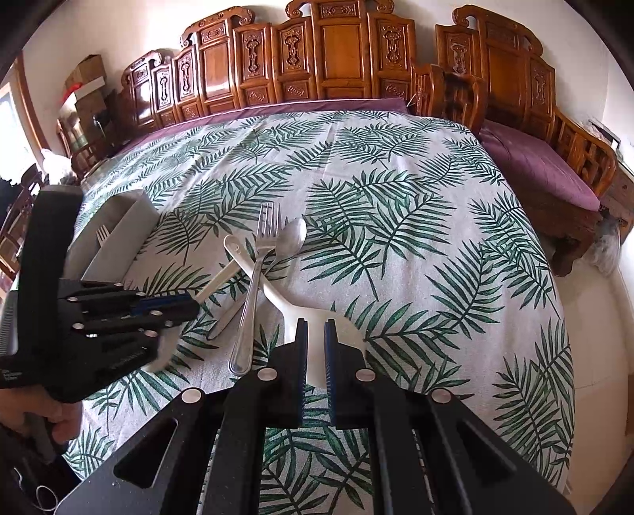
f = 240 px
**Question:** In terms of depth, which comes first from the camera: the point at x=264, y=99 or the point at x=429, y=300? Answer in JSON.
**Answer:** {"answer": "point at x=429, y=300"}

**Question:** If I drew a straight line from the point at x=429, y=300 to the point at x=496, y=214, how long would it be in metres? Answer in JSON.
**Answer:** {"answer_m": 0.174}

**Question:** In terms of depth, which comes first from the camera: the point at x=408, y=69 or the point at x=496, y=214? Answer in JSON.
**Answer:** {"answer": "point at x=496, y=214"}

